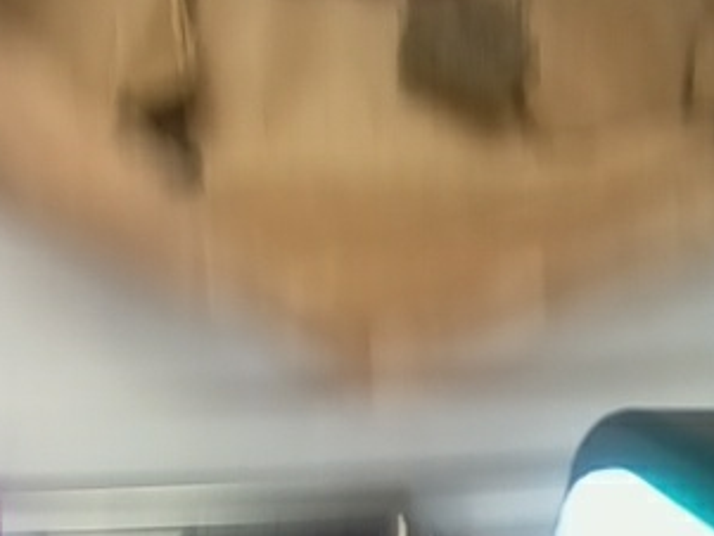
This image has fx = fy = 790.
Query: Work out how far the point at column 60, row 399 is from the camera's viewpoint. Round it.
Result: 23 centimetres.
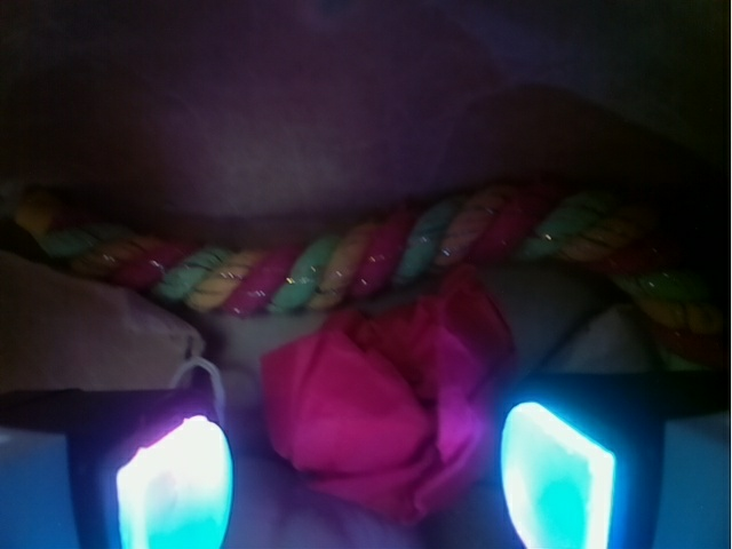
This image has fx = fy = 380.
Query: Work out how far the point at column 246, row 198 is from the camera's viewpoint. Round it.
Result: 10 centimetres.
